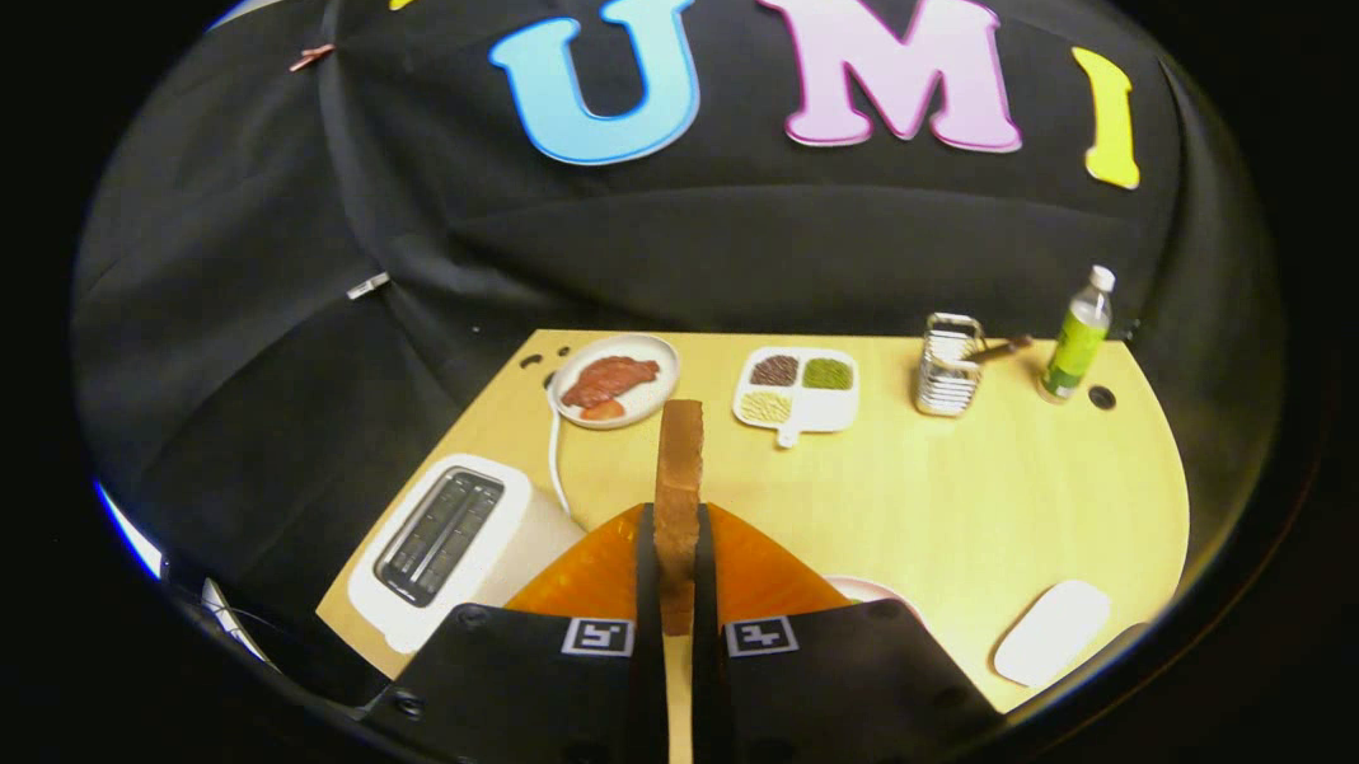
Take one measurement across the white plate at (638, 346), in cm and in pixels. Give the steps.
True span ≈ 21.0 cm
Edges: (548, 398), (678, 366)
Span in pixels = √((678 - 548)² + (398 - 366)²) = 134 px
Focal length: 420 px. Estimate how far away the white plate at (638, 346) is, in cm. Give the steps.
Distance from the camera = focal length · true span / span in pixels = 420 · 21.0 / 134 = 65.8 cm
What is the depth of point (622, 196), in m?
0.619
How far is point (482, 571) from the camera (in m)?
0.217
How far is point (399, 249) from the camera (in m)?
0.754
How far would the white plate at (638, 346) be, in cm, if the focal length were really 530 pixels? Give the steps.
Distance from the camera = focal length · true span / span in pixels = 530 · 21.0 / 134 = 83.1 cm
